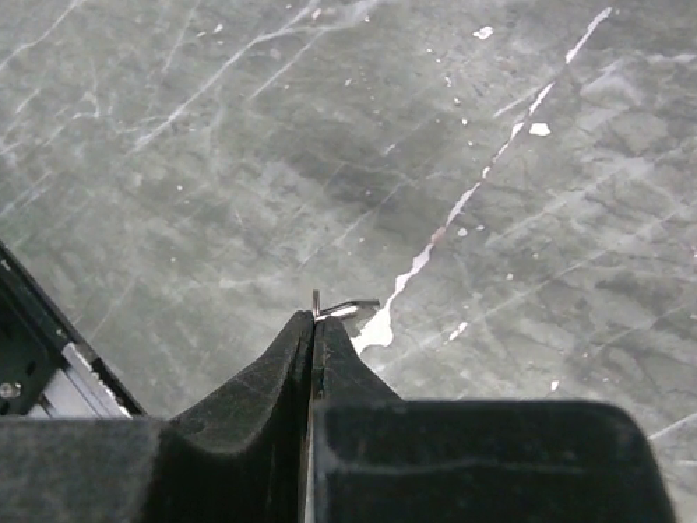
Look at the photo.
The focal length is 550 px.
* **the surface at 605,174 depth:** 9.7 in
* **straight-line distance the marble table seen at 552,83 to the surface at 460,350:** 5.3 in
* **the surface at 192,371 observed depth:** 12.5 in
